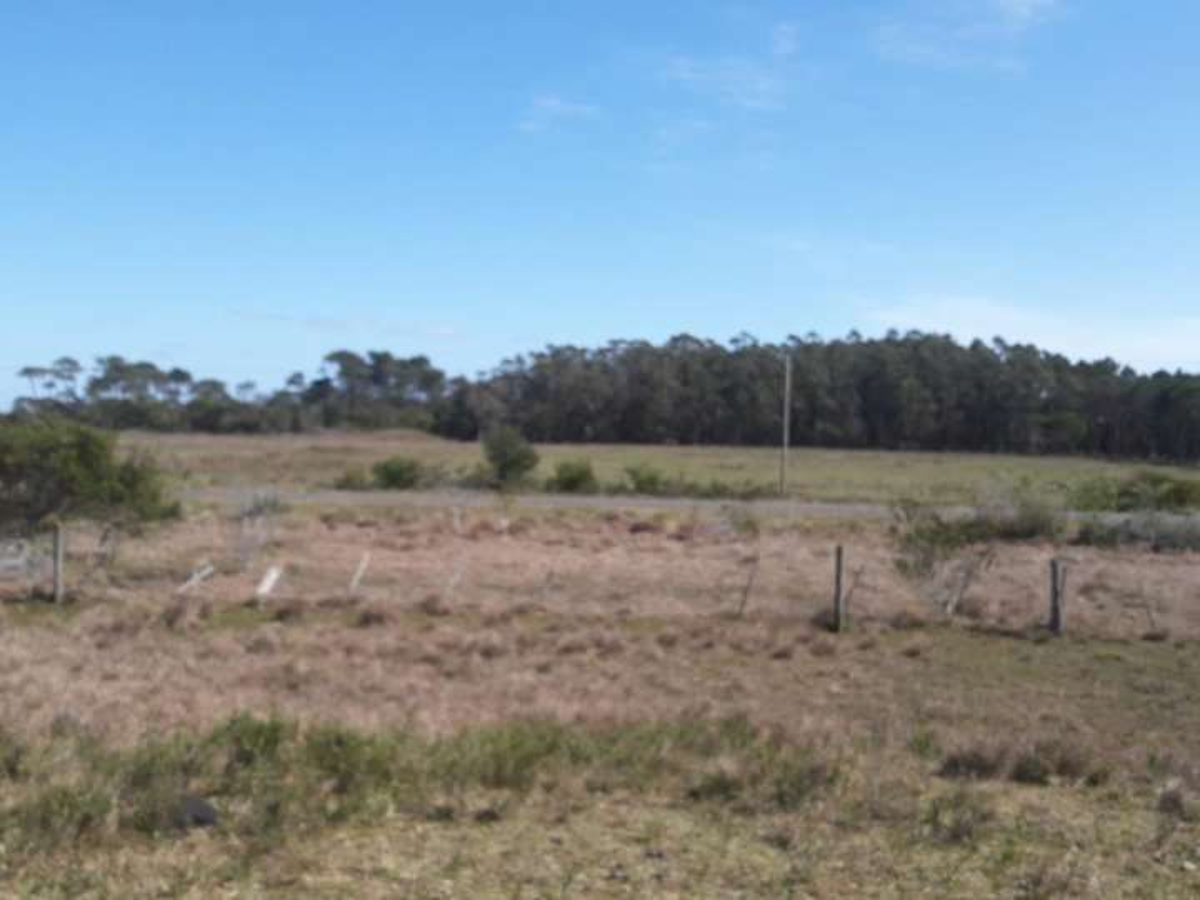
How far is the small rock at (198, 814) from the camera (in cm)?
662.1
